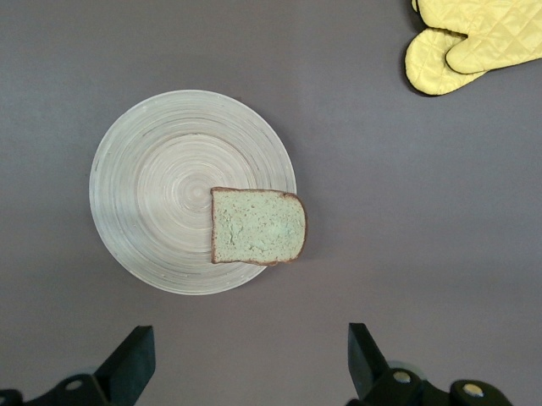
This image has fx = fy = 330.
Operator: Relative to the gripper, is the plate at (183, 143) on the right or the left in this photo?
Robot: Left.
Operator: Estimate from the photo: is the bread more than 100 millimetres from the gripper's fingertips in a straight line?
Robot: Yep.
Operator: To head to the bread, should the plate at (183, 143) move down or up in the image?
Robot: Down.
